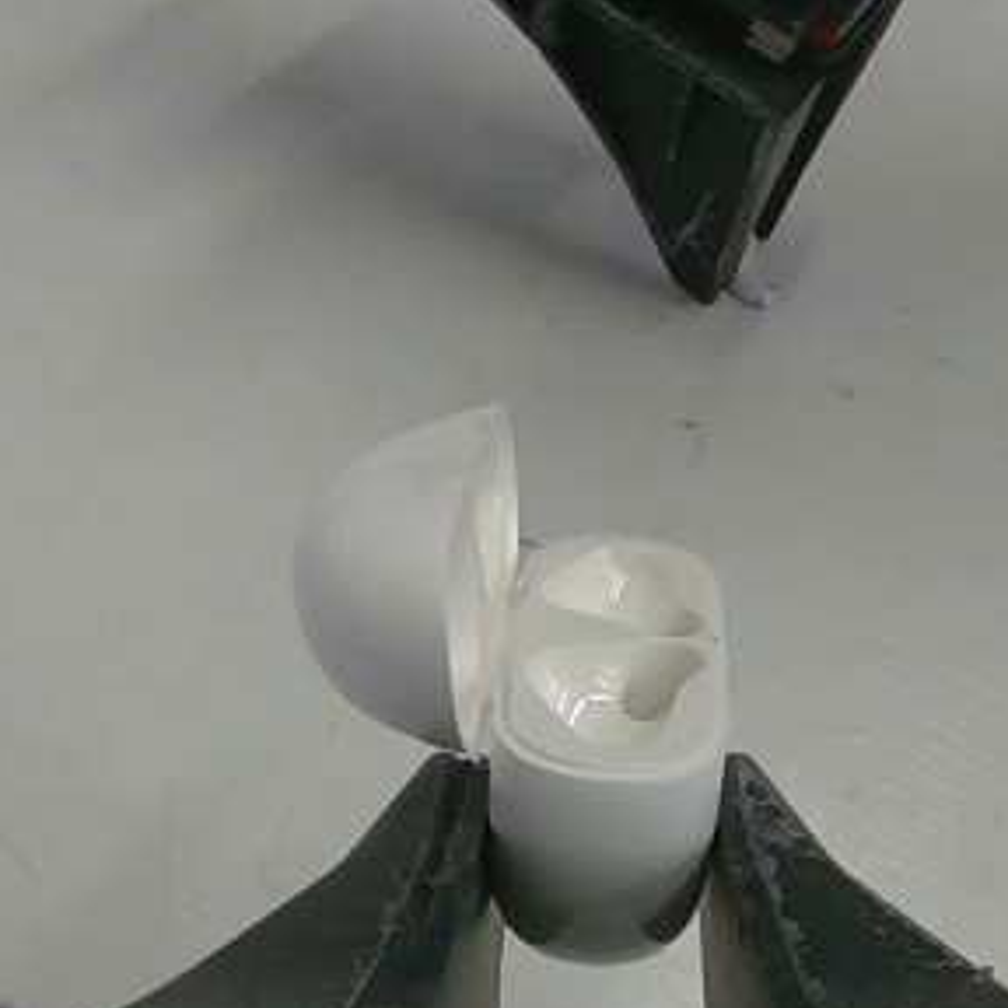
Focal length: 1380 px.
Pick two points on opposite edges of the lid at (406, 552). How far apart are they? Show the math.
Physical size ≈ 2.7 cm
Opposite edges: (406, 435), (406, 733)
Size in pixels = 733 − 435 = 298 px
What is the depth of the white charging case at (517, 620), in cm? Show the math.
Physical size ≈ 4.7 cm
Opposite edges: (390, 447), (702, 873)
Size in pixels = √((702 − 390)² + (873 − 447)²) = 528 px
Depth = focal length × physical size ÷ size in pixels = 1380 × 4.7 ÷ 528 = 12.3 cm
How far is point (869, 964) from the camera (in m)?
0.09
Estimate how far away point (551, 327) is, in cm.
35.1
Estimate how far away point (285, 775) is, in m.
0.28
